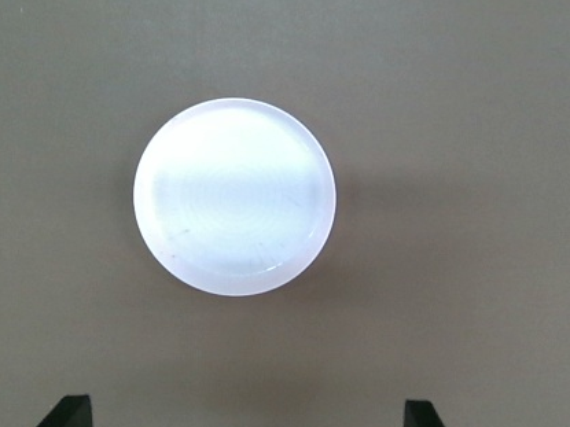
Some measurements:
Which gripper-frame move puts the fingers right at the pink plate at (235, 197)?
Answer: 3.5 centimeters to the left; 4.1 centimeters up; 34.9 centimeters forward.
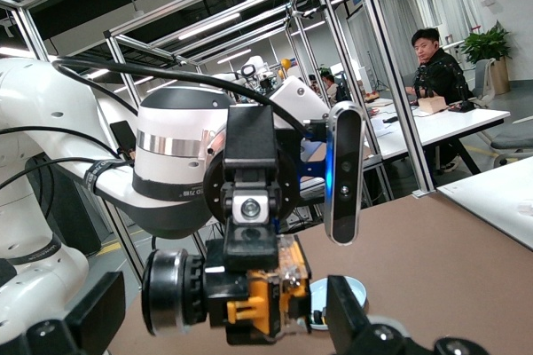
Which gripper-frame move puts the fingers right at the orange switch at (255, 308)?
Answer: 1.4 centimeters to the right; 2.9 centimeters down; 2.5 centimeters forward.
